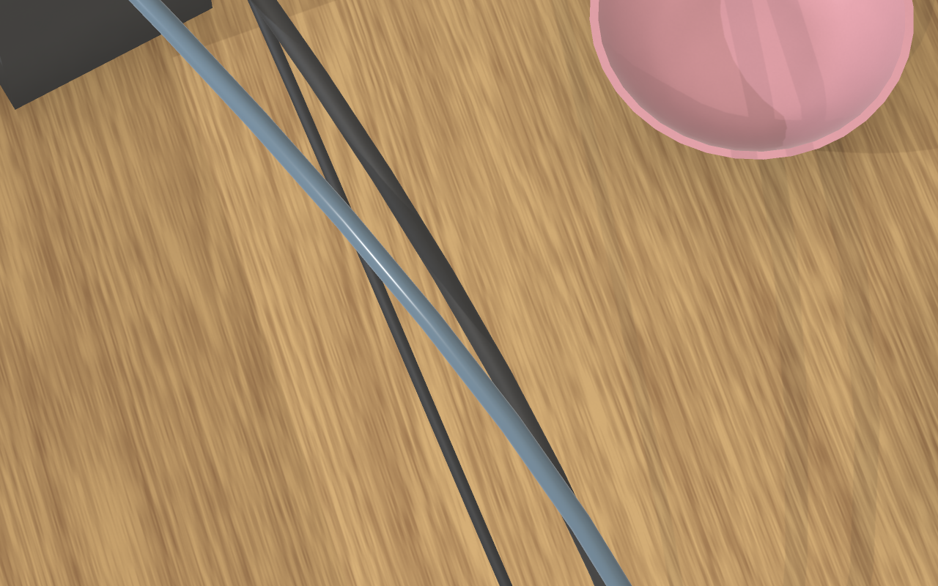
I'm trying to tell which is farther from the camera, the surface at 528,428 or the surface at 890,445. Answer in a sentence.

The surface at 890,445 is farther.

From the surface at 549,421, how far is the surface at 93,319? Answer in a sentence.

My estimate is 0.5 ft.

How far into the scene is the surface at 93,319, counting from the camera? Tell me briefly.

Approximately 4.0 ft.

